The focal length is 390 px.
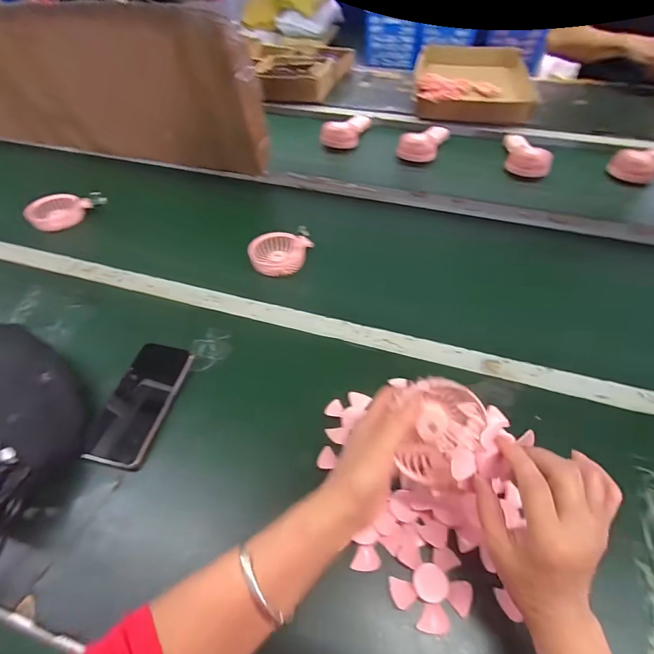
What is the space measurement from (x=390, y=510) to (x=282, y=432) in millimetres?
261

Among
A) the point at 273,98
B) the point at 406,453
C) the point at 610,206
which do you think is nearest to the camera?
the point at 406,453

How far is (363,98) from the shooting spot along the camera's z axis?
117.5cm

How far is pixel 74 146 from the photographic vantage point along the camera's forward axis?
2.992 ft

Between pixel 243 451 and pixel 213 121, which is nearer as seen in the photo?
pixel 243 451

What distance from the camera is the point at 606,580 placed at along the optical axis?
0.372 metres

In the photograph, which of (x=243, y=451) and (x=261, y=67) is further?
(x=261, y=67)

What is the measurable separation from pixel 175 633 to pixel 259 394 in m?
0.354

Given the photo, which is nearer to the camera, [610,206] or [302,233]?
[302,233]

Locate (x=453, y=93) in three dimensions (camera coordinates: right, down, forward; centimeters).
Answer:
(34.2, -63.0, 105.9)

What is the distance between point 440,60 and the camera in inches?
50.29

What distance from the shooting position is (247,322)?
0.627 meters

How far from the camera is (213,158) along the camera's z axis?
0.867 m

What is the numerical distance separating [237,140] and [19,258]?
448mm

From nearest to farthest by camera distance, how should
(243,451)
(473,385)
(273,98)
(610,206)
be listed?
1. (473,385)
2. (243,451)
3. (610,206)
4. (273,98)

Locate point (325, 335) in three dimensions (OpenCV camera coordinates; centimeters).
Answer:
(-0.3, 1.2, 57.1)

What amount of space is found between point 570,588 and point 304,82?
1190 mm

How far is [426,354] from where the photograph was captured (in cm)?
54.1

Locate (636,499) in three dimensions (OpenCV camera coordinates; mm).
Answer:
(320, 179, 405)

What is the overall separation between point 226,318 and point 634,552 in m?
0.569

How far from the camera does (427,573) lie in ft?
1.208

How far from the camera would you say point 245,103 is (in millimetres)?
714

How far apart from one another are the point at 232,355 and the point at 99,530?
28.2 cm
